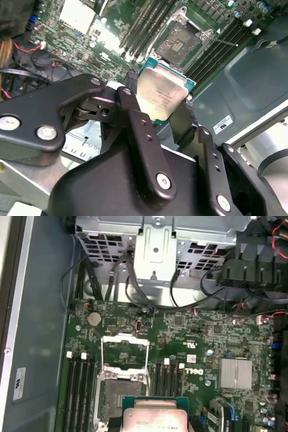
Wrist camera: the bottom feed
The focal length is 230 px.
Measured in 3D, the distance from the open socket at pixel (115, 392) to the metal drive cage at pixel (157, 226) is 22.4 centimetres.
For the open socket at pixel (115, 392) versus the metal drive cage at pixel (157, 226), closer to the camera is the metal drive cage.
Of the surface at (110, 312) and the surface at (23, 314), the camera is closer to the surface at (23, 314).
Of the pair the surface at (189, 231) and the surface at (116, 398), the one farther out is the surface at (116, 398).
